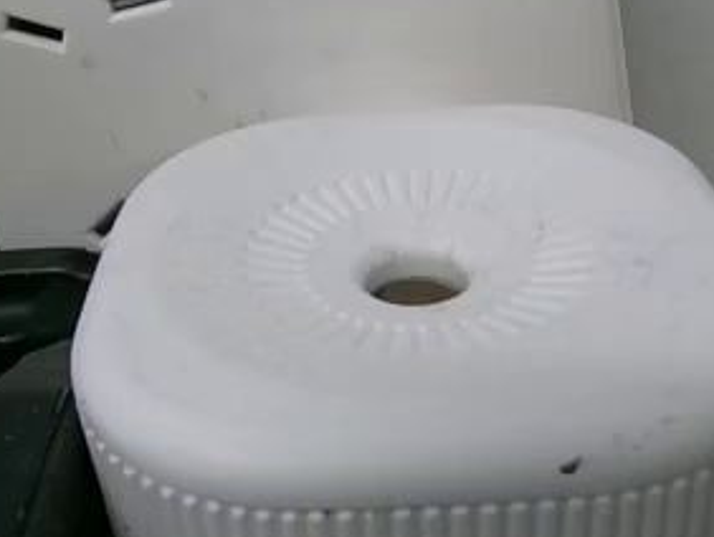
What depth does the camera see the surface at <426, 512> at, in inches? Looks like 2.6 inches.
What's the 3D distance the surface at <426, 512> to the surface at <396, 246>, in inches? 1.1 inches or so.
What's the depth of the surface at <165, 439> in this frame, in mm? Depth: 67 millimetres.
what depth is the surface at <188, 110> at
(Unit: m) About 0.119 metres from the camera.
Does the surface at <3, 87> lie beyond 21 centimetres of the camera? nope
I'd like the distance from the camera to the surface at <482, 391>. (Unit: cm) Around 6.8 centimetres.
